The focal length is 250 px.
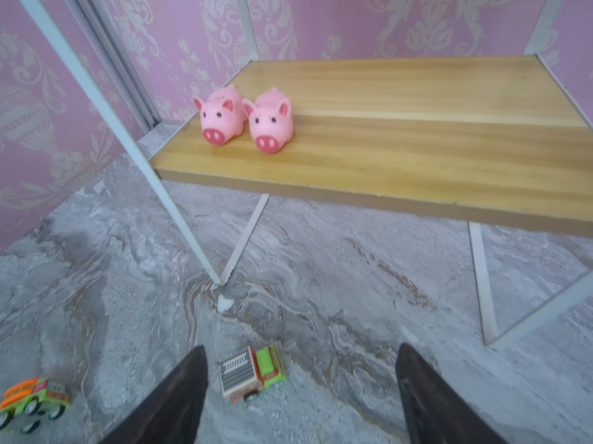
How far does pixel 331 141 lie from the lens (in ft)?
0.584

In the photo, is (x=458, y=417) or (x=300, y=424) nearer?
(x=458, y=417)

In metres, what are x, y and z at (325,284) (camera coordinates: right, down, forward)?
(0.033, 0.067, 0.288)

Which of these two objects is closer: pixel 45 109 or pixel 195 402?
pixel 195 402

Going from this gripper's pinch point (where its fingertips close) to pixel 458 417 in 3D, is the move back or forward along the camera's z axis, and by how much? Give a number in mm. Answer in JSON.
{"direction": "back", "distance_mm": 33}

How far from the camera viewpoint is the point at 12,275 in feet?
1.159

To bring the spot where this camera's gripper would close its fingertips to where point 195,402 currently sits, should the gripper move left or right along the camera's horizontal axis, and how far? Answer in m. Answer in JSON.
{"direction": "left", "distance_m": 0.036}

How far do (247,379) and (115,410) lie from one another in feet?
0.461

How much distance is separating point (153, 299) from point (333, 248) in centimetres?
22.6

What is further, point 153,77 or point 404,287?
point 153,77

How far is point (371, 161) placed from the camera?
0.158 m

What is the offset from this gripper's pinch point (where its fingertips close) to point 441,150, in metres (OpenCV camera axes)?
(0.090, -0.092, 0.061)

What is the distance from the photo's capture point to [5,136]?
418 mm

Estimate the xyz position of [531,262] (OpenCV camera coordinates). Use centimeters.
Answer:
(26.1, 4.2, 27.5)

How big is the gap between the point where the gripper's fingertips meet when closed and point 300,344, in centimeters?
16.9

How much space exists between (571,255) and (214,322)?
400mm

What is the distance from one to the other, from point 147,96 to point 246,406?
2.150 feet

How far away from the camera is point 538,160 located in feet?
0.465

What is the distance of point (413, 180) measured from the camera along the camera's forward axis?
0.471 ft

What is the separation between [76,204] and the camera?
0.438 m

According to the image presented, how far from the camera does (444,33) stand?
0.327m

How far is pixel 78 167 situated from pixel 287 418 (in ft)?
1.989

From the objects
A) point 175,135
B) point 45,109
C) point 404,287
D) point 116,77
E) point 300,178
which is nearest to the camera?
point 300,178

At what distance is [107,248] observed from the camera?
14.29 inches

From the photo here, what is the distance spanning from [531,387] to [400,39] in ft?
1.312

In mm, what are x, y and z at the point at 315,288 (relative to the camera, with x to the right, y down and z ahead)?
(23, 70, 287)

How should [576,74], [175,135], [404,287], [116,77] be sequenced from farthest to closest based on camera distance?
[116,77]
[576,74]
[404,287]
[175,135]
